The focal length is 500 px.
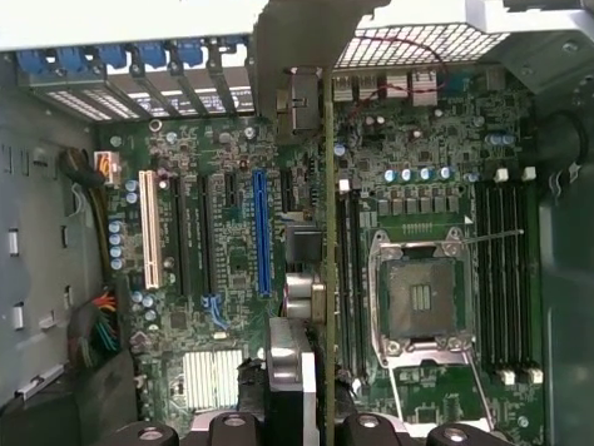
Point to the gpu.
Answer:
(328, 290)

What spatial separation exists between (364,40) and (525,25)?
0.08 metres

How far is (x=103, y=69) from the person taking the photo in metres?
0.26

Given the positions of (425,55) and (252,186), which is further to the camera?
(252,186)

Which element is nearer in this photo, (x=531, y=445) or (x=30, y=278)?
(x=30, y=278)

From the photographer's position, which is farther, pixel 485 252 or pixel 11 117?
pixel 485 252

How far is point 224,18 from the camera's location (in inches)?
8.56

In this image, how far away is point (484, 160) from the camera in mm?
375

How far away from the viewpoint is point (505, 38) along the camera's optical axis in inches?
11.55

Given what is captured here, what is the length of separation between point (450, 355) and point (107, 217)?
275mm

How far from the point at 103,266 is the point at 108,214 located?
0.04m

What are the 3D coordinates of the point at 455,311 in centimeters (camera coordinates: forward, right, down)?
(37.4, 11.8, 6.6)

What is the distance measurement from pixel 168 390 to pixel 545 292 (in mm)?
292

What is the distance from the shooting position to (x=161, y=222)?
36.2 centimetres

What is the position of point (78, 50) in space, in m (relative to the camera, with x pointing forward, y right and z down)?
(0.239, -0.108, -0.086)

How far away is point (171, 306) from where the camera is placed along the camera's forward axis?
36.5cm

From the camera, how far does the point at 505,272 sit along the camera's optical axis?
0.38 metres

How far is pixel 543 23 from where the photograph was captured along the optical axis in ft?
0.79
